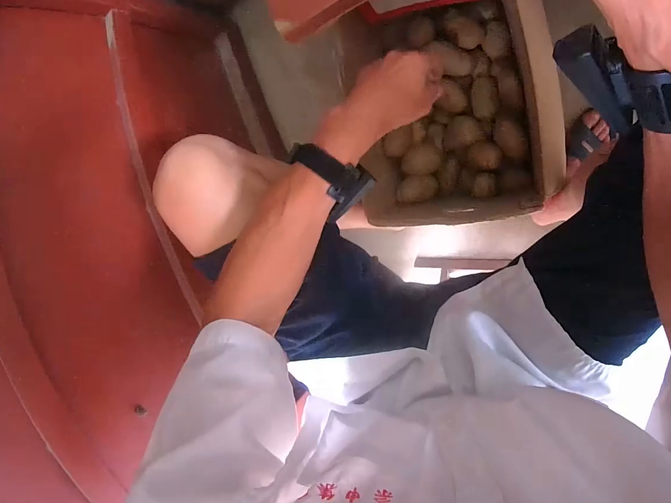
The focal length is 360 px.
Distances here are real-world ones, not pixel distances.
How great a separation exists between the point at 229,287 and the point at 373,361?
175 millimetres

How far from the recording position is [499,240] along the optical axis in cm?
68.9

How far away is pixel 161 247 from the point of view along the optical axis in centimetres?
50.6

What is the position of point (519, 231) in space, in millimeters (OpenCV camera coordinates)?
(375, -39, 670)

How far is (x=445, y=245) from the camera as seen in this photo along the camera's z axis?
2.431ft

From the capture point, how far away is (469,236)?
0.714m

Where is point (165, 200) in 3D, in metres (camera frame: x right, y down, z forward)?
(-0.181, -0.049, 0.346)

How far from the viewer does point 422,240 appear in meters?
0.761

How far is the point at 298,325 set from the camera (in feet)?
1.378

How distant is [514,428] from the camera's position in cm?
23.0

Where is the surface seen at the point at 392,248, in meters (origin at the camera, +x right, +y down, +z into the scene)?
(0.124, -0.007, 0.778)

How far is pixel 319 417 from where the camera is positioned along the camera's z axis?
0.321 m

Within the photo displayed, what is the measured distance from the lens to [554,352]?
33.0cm
